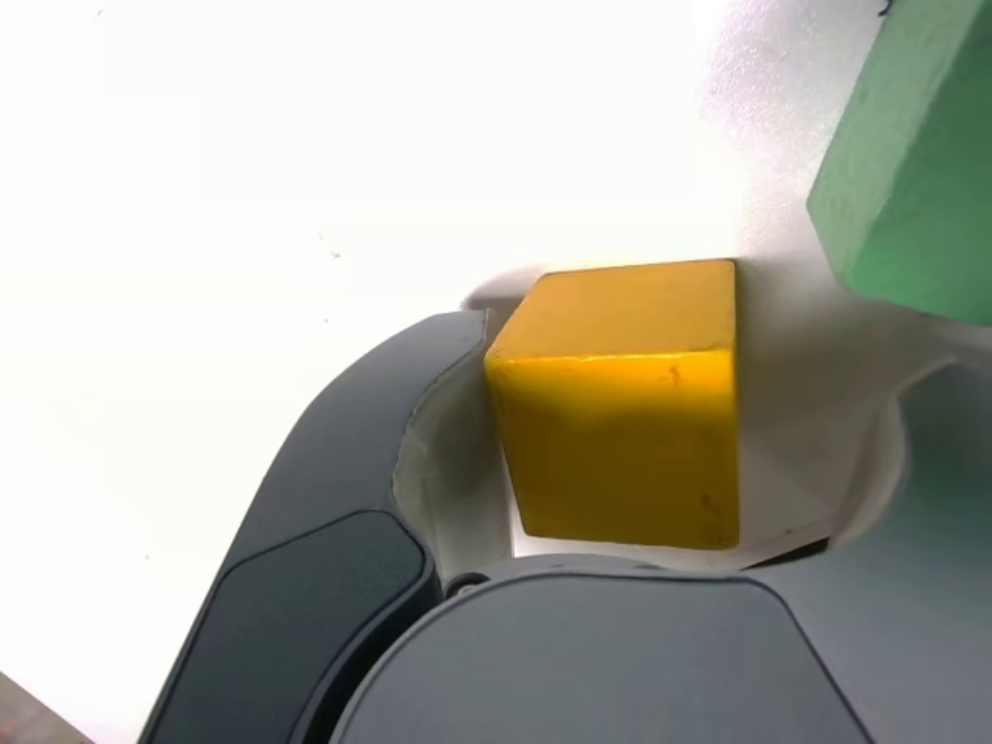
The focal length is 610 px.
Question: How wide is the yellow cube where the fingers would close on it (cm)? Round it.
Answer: 4

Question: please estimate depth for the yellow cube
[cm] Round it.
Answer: 10

